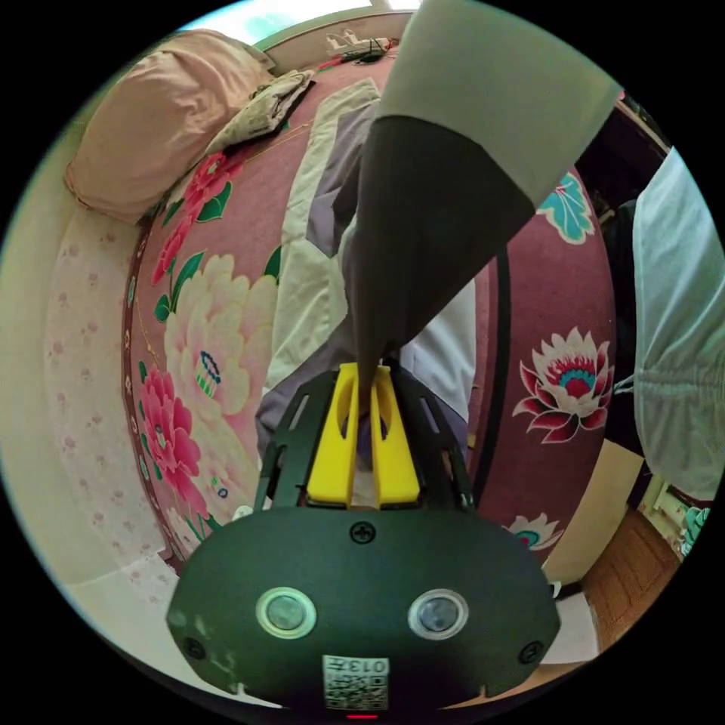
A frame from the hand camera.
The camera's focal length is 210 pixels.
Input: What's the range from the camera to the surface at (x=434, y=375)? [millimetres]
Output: The camera sees the surface at (x=434, y=375) at a depth of 226 mm.
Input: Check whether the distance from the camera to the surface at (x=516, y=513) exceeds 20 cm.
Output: Yes.
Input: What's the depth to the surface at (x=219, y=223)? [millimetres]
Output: From the lens, the surface at (x=219, y=223) is about 438 mm away.
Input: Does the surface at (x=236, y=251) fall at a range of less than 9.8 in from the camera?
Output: No.
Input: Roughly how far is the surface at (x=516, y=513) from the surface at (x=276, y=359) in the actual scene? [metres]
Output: As the crow flies, the surface at (x=516, y=513) to the surface at (x=276, y=359) is 0.45 m.
